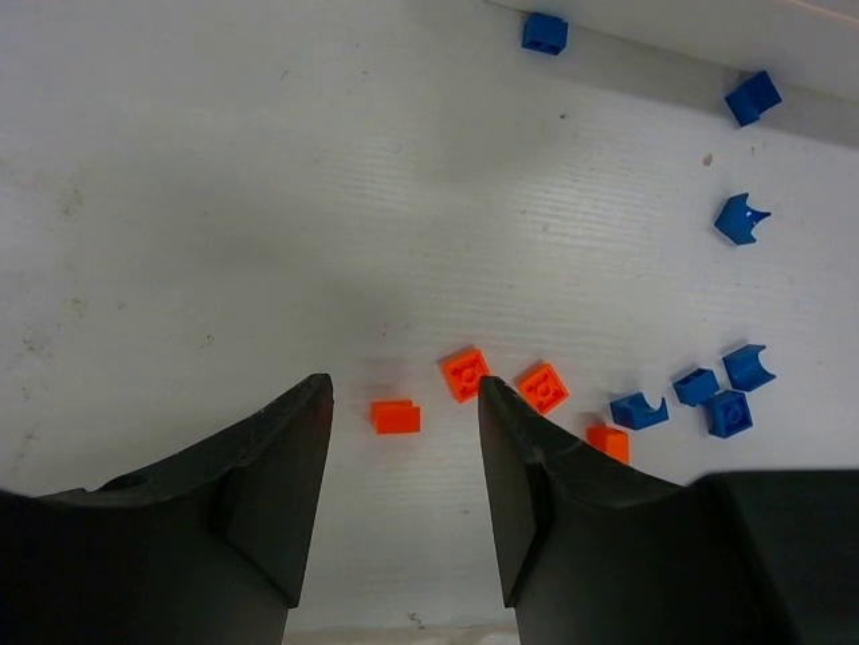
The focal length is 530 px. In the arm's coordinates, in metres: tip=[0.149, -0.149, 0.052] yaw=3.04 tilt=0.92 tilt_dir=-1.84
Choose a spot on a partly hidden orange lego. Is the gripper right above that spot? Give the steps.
Partly hidden orange lego: pixel (463, 370)
Where the gripper would land: (388, 375)
Offset right in the image ≈ 0.029 m
Offset up in the image ≈ 0.002 m
Image right, in the arm's axes = (cos(yaw), sin(yaw)) = (cos(3.04), sin(3.04)) = (-0.995, 0.101)
Image up, in the arm's axes = (-sin(yaw), cos(yaw)) = (-0.101, -0.995)
Move = offset right × image right + offset up × image up = 0.029 × (-0.995, 0.101) + 0.002 × (-0.101, -0.995) = (-0.029, 0.001) m
New position = tip + move = (0.149, -0.149) + (-0.029, 0.001) = (0.120, -0.148) m
Distance to move = √((-0.029)² + 0.001²) = 0.029 m
Lined up (within 0.02 m)? 0.029 ≥ 0.02, so no
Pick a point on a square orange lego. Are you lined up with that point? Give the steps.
Square orange lego: pixel (541, 386)
Where the gripper would land: (388, 375)
Offset right in the image ≈ 0.061 m
Offset up in the image ≈ -0.006 m
Image right, in the arm's axes = (cos(yaw), sin(yaw)) = (cos(3.04), sin(3.04)) = (-0.995, 0.101)
Image up, in the arm's axes = (-sin(yaw), cos(yaw)) = (-0.101, -0.995)
Move = offset right × image right + offset up × image up = 0.061 × (-0.995, 0.101) + (-0.006) × (-0.101, -0.995) = (-0.060, 0.012) m
New position = tip + move = (0.149, -0.149) + (-0.060, 0.012) = (0.089, -0.137) m
Distance to move = √((-0.060)² + 0.012²) = 0.061 m
Lined up (within 0.02 m)? 0.061 ≥ 0.02, so no
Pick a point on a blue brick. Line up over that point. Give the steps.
Blue brick: pixel (544, 34)
Where the gripper would land: (388, 375)
Offset right in the image ≈ 0.061 m
Offset up in the image ≈ 0.133 m
Image right, in the arm's axes = (cos(yaw), sin(yaw)) = (cos(3.04), sin(3.04)) = (-0.995, 0.101)
Image up, in the arm's axes = (-sin(yaw), cos(yaw)) = (-0.101, -0.995)
Move = offset right × image right + offset up × image up = 0.061 × (-0.995, 0.101) + 0.133 × (-0.101, -0.995) = (-0.074, -0.126) m
New position = tip + move = (0.149, -0.149) + (-0.074, -0.126) = (0.075, -0.275) m
Distance to move = √((-0.074)² + (-0.126)²) = 0.146 m
Lined up to begin with (within 0.02 m)? 0.146 ≥ 0.02, so no
